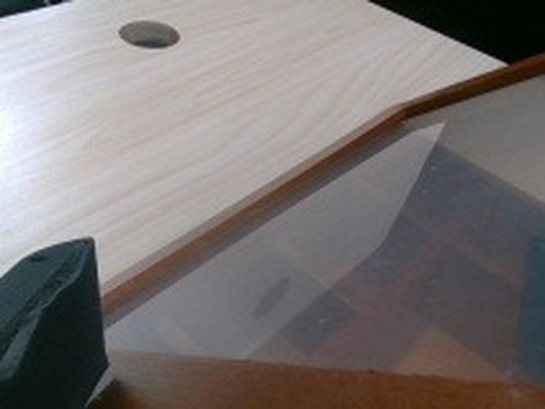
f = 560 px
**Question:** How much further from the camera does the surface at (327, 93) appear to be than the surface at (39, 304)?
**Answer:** roughly 15 in

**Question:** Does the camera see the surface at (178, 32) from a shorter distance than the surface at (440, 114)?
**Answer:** no

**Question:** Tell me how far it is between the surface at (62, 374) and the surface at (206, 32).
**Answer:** roughly 18 in

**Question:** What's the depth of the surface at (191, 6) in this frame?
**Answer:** roughly 21 in

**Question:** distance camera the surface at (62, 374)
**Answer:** roughly 3 in

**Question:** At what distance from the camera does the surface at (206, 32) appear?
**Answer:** roughly 19 in

